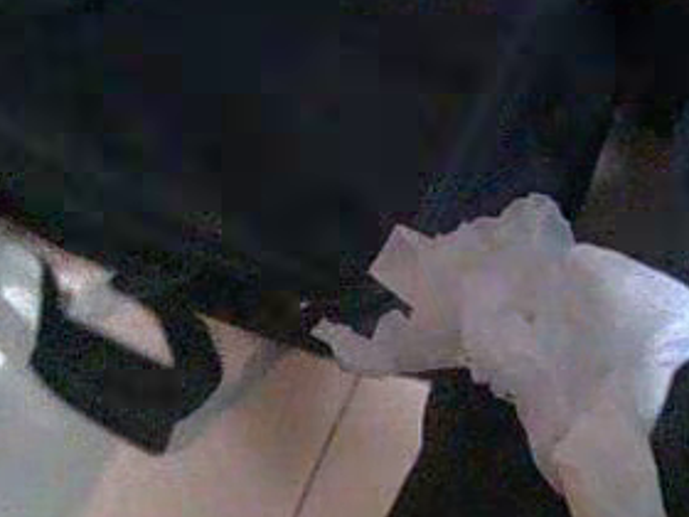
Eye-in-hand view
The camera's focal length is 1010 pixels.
What's the depth of the point at column 104, row 336 in this frame? A rough figure will do.

72 cm.

Is the point at column 353, row 107 nearer to the point the photo was taken from than the point at column 274, row 473?

Yes.

Say the depth of the point at column 417, row 13. A rough figure will do.

46 cm.

The point at column 94, row 306 farther than the point at column 554, row 52 by? A rough figure will do.

28 cm.

Report the depth value at the point at column 28, row 281. A rough figure will do.

76 cm.

The point at column 274, row 473 is how far from the point at column 353, row 107? A rough figure will do.

31 cm.

How far does the point at column 94, row 306 sit from the point at column 554, row 52? A rough figure will do.

41 cm.

